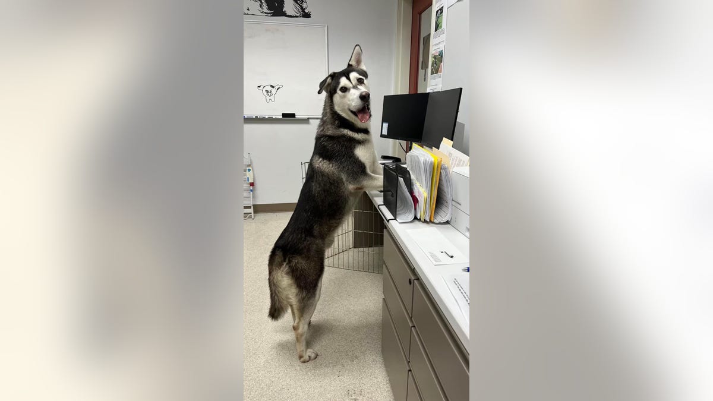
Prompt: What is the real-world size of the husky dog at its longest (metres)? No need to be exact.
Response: Estimated 1.4 m.

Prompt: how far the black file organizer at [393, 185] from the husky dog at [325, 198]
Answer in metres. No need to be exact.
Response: It comes to 0.3 m.

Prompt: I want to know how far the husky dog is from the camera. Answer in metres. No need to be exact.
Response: 1.9 m or so.

